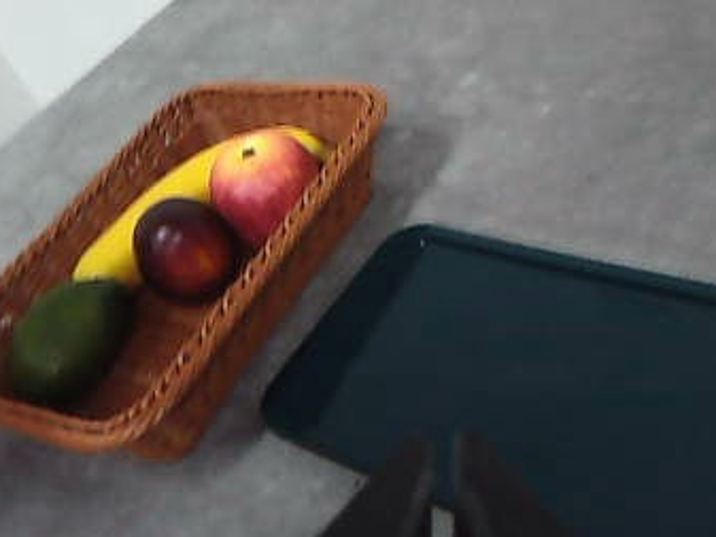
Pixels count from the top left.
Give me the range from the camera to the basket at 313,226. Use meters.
0.595

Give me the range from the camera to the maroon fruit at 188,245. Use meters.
0.594

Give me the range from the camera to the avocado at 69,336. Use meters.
0.579

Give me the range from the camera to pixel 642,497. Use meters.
0.422

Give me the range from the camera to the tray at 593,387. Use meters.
0.475

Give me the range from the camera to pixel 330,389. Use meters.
0.539

